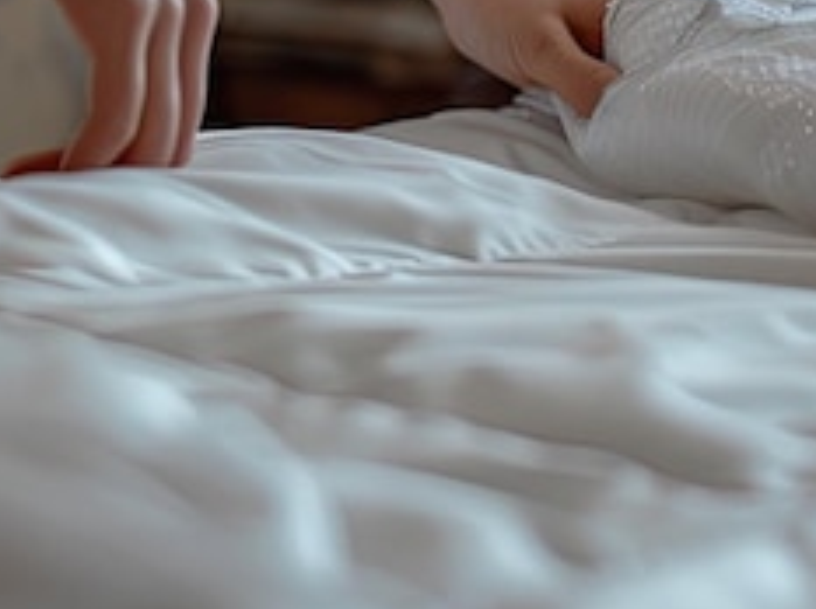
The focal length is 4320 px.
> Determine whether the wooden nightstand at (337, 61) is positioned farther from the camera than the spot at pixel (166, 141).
Yep.
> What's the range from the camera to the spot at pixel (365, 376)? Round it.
4 feet.
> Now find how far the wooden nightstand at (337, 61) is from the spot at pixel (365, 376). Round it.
7 feet.
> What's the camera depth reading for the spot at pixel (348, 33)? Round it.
12 feet.
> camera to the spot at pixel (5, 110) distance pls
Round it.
12 feet.
